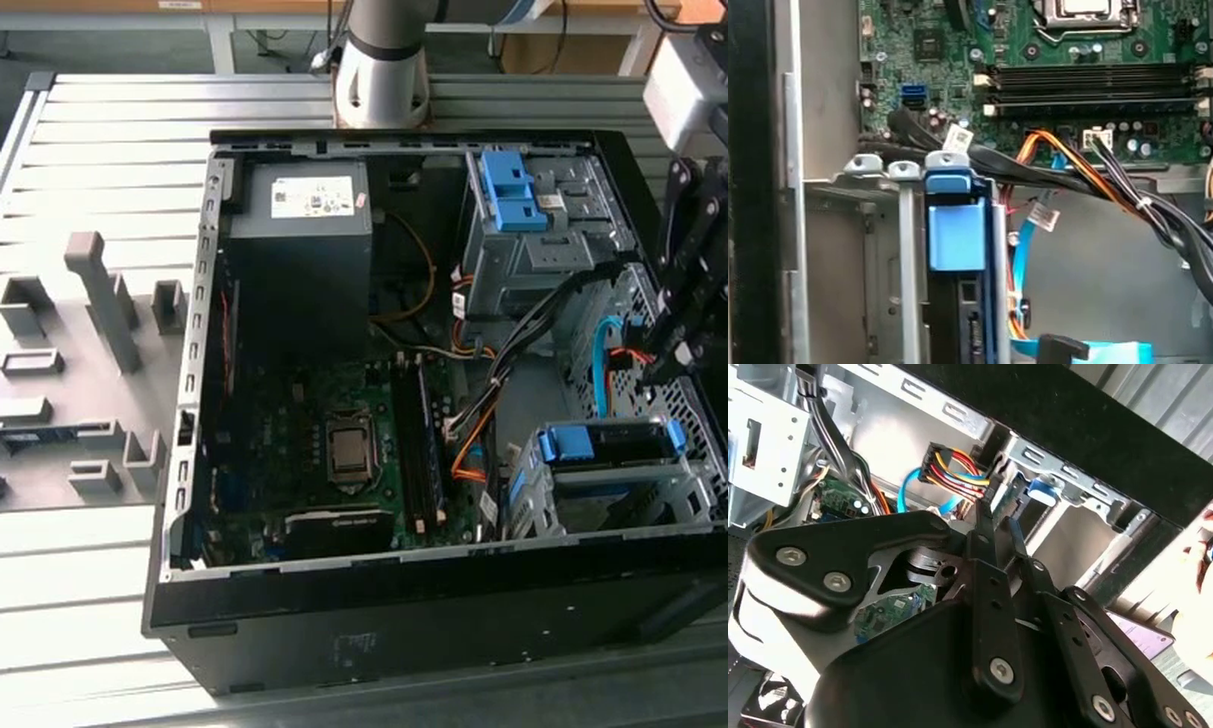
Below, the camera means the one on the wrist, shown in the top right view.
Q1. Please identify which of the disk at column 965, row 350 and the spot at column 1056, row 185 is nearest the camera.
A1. The disk at column 965, row 350.

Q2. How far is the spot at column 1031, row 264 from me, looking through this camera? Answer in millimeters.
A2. 346 mm.

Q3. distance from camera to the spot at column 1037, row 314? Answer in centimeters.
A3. 34.2 cm.

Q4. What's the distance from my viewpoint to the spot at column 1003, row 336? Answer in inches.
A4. 7.8 in.

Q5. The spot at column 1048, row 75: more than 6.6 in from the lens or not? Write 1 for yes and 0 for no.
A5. 1

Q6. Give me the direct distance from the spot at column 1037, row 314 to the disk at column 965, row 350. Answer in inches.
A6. 6.3 in.

